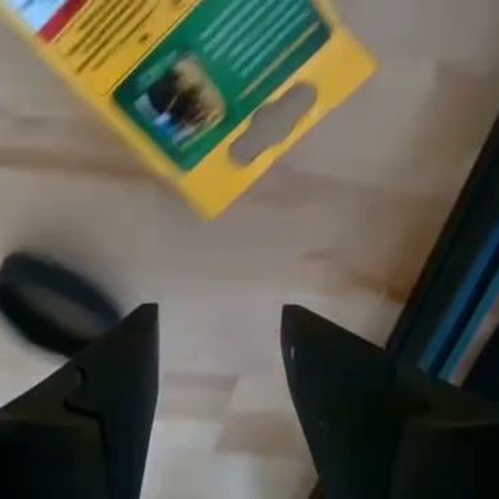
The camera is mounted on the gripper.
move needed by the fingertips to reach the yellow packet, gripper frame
1.0 centimeters to the left; 5.4 centimeters up; 4.4 centimeters forward.
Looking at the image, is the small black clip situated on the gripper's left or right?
Left.
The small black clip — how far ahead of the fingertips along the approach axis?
4.6 centimeters.
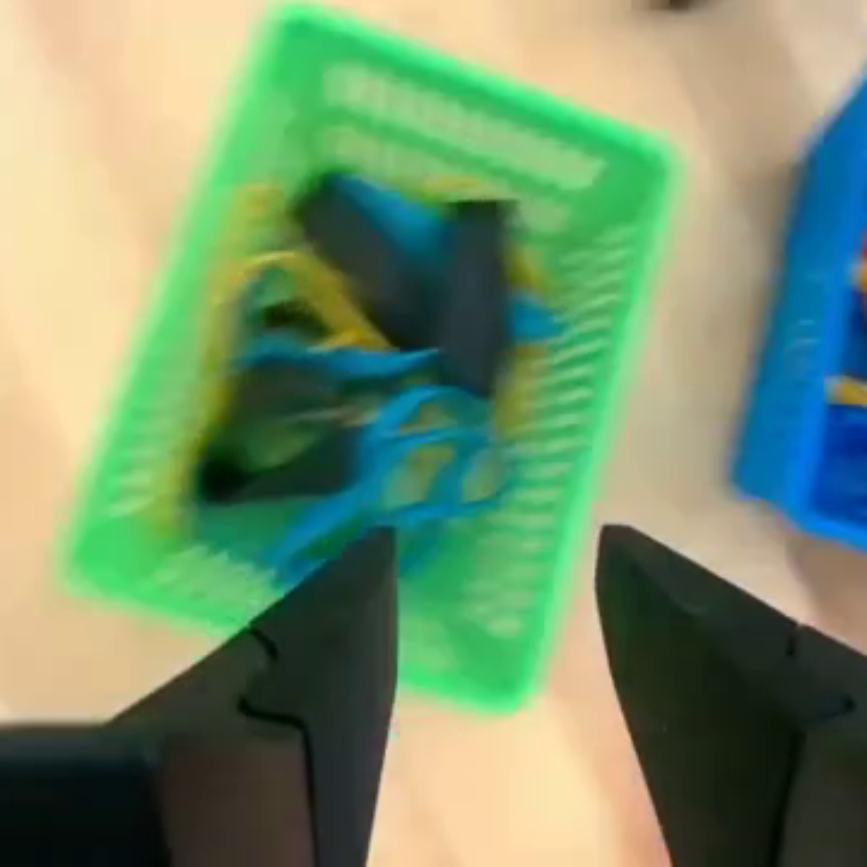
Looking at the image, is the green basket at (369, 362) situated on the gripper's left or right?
Left.
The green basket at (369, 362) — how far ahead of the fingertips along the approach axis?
11.2 centimeters.
